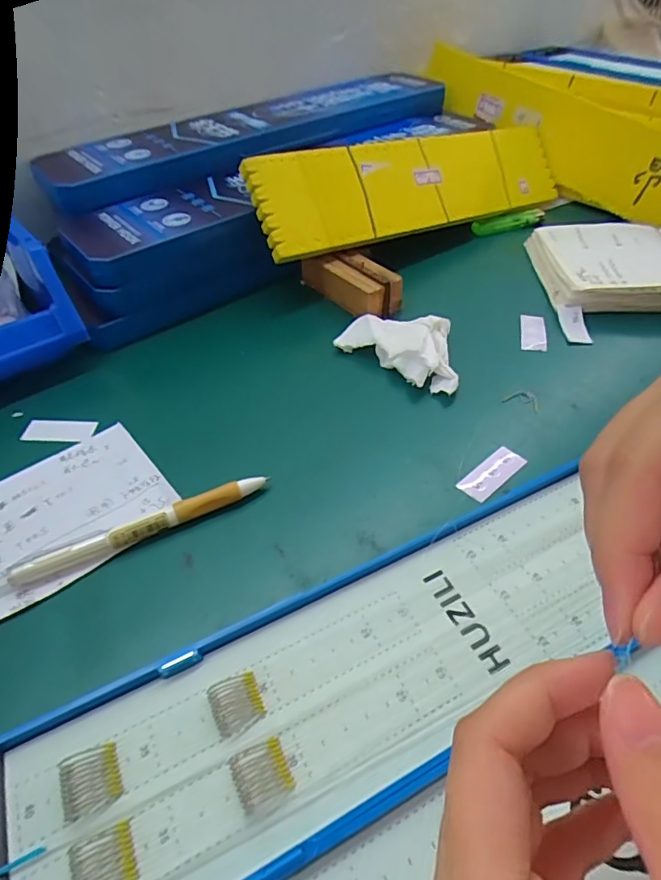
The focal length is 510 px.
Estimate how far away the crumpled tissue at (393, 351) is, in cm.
37.9
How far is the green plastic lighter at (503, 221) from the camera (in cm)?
52.3
